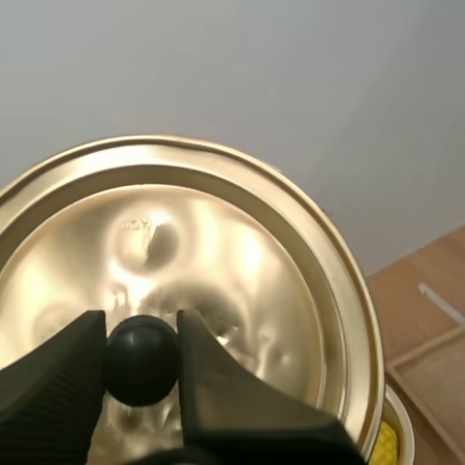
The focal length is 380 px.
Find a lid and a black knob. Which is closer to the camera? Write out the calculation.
Lid: pixel (152, 225), depth ≈ 15.2 cm
Black knob: pixel (141, 360), depth ≈ 11.2 cm
Comparison: 11.2 < 15.2
Closer: black knob
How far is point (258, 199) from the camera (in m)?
0.15
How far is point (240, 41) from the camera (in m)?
0.36
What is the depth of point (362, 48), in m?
0.40
